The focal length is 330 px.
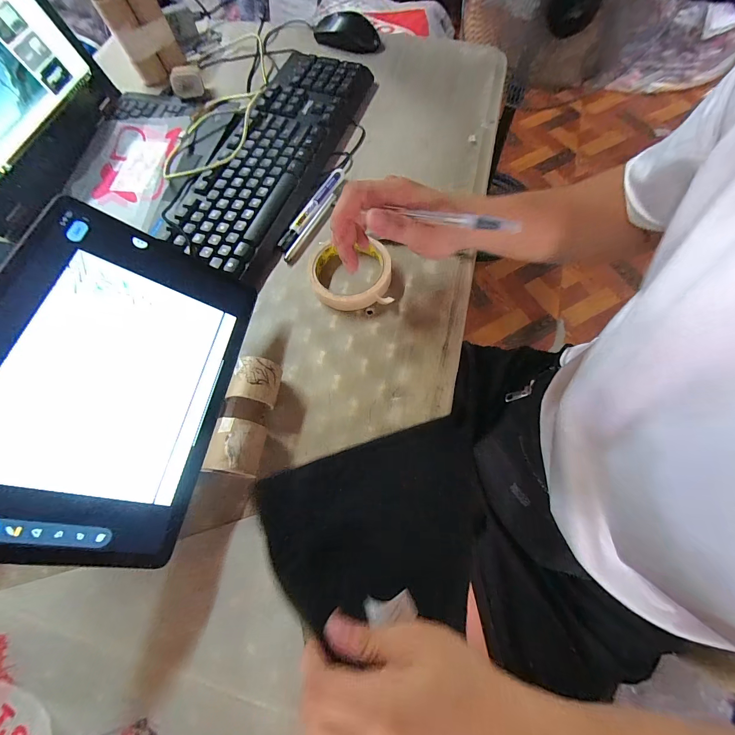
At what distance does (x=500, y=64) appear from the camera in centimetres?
53.3

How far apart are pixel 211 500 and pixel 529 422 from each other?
1.171 ft

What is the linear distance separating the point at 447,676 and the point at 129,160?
0.659 metres

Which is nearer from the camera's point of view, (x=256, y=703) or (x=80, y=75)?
(x=256, y=703)

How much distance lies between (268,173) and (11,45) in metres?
0.349

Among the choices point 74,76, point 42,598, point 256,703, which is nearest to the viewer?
point 256,703

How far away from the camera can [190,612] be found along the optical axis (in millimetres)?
256

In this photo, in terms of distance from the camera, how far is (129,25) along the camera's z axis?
0.481 metres

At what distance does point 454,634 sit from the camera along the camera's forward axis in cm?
21.5

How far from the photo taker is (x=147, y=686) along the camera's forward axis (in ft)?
0.786

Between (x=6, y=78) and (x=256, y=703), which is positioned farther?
(x=6, y=78)

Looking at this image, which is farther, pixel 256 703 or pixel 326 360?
pixel 326 360

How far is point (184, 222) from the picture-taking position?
0.392 metres

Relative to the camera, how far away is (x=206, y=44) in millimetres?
567

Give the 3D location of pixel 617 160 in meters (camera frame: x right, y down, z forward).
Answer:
(1.171, -0.970, 1.557)

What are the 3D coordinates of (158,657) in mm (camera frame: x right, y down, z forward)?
(-155, 215, 246)

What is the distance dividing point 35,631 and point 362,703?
271mm

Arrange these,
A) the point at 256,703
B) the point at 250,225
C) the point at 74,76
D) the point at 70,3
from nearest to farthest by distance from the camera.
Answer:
the point at 256,703 → the point at 250,225 → the point at 74,76 → the point at 70,3

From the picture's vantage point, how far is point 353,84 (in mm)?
483

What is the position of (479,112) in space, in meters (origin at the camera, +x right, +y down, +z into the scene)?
(0.166, -0.379, 0.492)

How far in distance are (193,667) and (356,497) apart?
0.240m

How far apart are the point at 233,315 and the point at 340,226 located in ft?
0.444

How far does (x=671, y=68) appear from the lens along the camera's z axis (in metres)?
1.465
